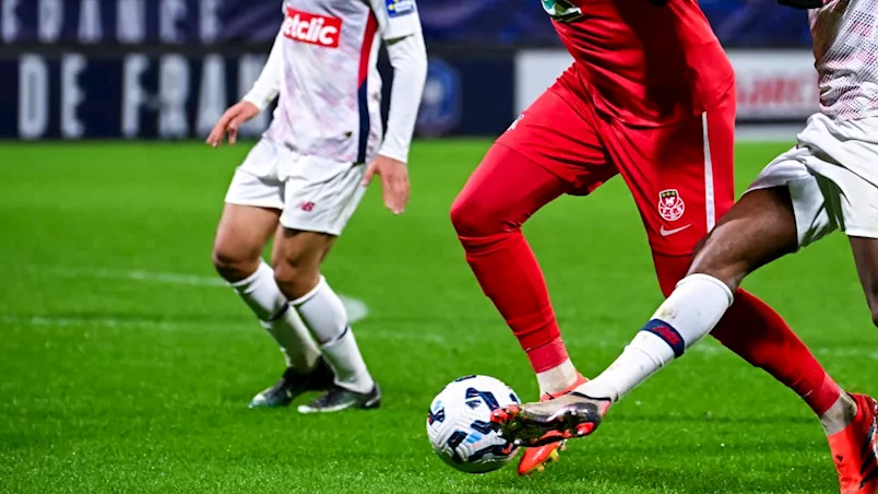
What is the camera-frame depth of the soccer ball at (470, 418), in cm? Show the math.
Edges: (473, 374), (473, 473)
True size across the view ≈ 30.0 cm
Apparent size = 473 − 374 = 99 px
Focal length ≈ 3410 px
Depth = focal length × true size / apparent size = 3410 × 30.0 / 99 = 1033.3 cm
